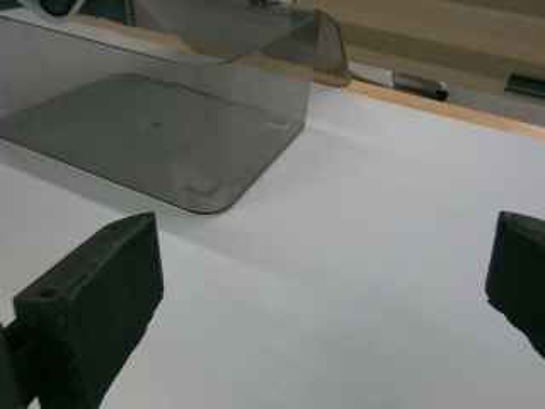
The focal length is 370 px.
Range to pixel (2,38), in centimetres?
Looks like 22.6 cm.
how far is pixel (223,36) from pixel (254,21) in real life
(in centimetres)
Estimated: 3.7 cm.
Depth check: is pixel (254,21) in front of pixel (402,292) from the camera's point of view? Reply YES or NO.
NO.
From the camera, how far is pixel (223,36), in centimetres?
It's roughly 34.5 cm from the lens.
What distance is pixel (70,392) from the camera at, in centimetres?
That's 6.3 cm.
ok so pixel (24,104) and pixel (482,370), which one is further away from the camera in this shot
Pixel (24,104).
